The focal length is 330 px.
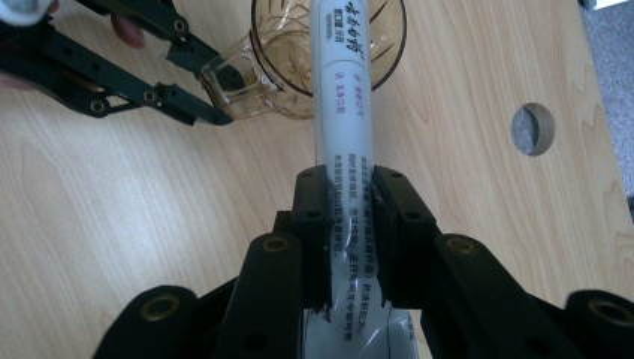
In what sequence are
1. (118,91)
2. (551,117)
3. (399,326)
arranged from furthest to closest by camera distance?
(551,117), (118,91), (399,326)

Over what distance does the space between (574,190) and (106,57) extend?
42.2cm

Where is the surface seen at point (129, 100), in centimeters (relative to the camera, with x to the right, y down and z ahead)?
(-8.7, -3.7, 15.1)

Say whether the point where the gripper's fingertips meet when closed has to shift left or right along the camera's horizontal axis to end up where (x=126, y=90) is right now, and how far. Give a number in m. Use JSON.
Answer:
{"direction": "left", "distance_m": 0.094}

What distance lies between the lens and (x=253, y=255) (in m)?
0.069

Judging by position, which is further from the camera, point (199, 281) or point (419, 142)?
point (419, 142)

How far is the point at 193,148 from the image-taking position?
9.39 inches

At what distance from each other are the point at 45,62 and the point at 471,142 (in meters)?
0.294

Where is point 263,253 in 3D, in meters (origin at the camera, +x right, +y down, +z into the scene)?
(-0.011, 0.016, 0.069)

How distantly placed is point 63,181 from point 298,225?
22.2 cm

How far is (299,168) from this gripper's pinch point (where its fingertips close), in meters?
0.147

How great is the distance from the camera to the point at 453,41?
28.1cm

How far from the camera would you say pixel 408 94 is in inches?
10.80

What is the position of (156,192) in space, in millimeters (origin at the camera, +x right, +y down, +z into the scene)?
(-116, 9, 234)

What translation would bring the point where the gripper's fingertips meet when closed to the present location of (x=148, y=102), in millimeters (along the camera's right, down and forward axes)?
(-89, -43, 41)

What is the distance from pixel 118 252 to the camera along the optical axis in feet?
0.756

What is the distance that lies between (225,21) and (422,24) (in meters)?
0.162

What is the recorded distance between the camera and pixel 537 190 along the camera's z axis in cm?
30.7

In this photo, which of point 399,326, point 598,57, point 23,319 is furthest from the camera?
point 598,57

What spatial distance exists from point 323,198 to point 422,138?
0.215 metres

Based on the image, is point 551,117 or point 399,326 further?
point 551,117

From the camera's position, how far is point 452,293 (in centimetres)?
6.3

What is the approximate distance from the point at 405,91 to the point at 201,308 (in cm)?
25.2

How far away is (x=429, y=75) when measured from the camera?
27.8cm

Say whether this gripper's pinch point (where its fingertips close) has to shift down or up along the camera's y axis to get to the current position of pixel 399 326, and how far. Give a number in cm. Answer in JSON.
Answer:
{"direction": "down", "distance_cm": 3.4}

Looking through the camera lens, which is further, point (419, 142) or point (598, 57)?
point (598, 57)

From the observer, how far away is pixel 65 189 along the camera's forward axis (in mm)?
221
